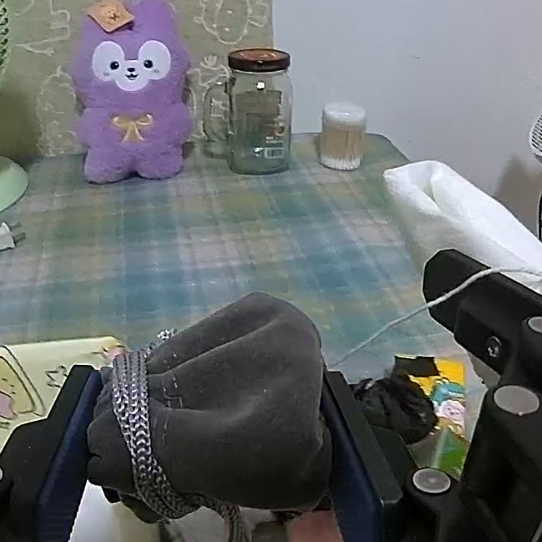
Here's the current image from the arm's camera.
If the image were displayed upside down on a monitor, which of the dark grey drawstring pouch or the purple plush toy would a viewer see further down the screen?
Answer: The purple plush toy.
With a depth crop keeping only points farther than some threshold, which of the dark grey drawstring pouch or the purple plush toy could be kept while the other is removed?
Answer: The purple plush toy.
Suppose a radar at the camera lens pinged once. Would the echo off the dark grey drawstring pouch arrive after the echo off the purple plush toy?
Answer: No.
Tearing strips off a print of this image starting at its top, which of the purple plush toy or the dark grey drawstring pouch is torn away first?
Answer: The purple plush toy.
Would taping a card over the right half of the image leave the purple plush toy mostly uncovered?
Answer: Yes.
